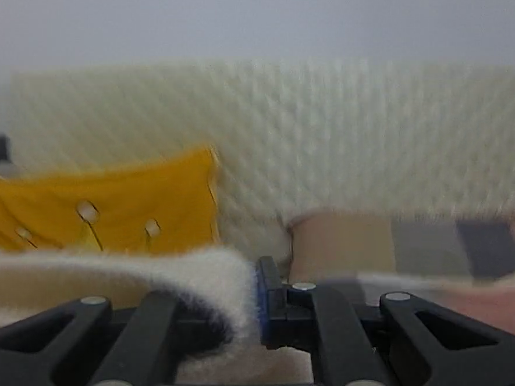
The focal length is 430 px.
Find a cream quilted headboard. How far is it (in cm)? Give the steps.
Position in the image: (412, 139)
Opposite edges: (318, 63), (319, 207)
Size in the image = √((319 − 318)² + (207 − 63)²) = 144 px
Actual size ≈ 32.1 cm
Distance = focal length × actual size ÷ size in the image = 430 × 32.1 ÷ 144 = 95.9 cm
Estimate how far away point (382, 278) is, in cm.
76.6
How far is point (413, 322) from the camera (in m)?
0.078
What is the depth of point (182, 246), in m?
0.902
